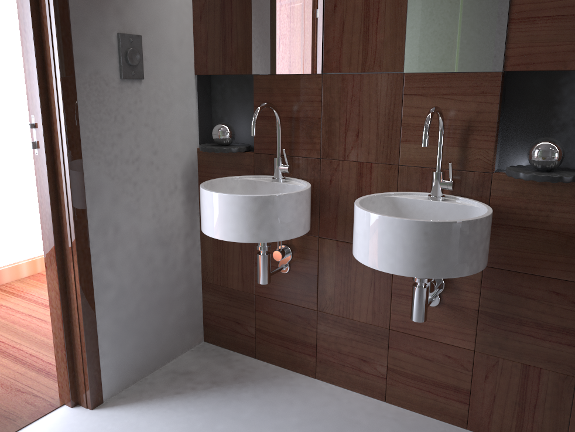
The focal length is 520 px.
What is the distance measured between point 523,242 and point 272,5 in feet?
4.09

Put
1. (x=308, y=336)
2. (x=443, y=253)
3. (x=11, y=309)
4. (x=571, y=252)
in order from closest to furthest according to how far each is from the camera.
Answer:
(x=443, y=253)
(x=571, y=252)
(x=308, y=336)
(x=11, y=309)

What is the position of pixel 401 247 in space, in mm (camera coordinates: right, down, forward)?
(322, 89, 1464)

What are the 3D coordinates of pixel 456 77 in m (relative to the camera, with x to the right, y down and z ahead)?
(0.55, -0.45, 1.69)

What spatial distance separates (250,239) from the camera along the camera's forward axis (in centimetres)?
178

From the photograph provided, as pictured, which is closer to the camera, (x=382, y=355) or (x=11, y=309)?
(x=382, y=355)

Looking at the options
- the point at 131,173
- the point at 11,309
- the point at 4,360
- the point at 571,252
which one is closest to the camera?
the point at 571,252

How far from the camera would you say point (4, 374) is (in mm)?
2247

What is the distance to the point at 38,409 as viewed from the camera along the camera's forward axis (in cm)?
201

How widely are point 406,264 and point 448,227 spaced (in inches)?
6.1

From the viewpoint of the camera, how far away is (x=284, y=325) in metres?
2.27

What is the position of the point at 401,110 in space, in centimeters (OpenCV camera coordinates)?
(40, -37, 181)

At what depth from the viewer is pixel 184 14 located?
7.08ft

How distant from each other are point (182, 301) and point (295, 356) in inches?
22.7

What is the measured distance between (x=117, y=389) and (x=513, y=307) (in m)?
1.55

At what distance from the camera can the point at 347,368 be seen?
214 cm

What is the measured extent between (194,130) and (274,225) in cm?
76

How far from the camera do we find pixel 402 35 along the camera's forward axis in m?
1.75

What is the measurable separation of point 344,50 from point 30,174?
2.41 meters

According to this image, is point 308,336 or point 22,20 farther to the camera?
point 308,336

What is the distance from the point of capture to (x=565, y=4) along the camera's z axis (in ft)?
4.90

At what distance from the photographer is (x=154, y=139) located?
2111 mm
